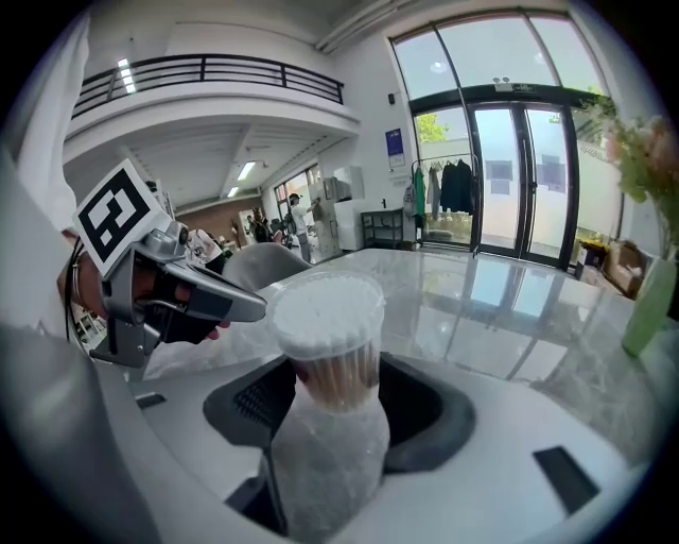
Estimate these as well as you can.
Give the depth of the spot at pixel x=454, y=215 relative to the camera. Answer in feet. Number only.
7.4
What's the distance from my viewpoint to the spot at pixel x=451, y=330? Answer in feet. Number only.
0.5
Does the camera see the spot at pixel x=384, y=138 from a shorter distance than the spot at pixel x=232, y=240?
Yes.
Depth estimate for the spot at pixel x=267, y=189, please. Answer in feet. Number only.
17.2
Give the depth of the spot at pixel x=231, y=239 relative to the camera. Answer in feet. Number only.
16.8
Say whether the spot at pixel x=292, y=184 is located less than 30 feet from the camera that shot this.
Yes.
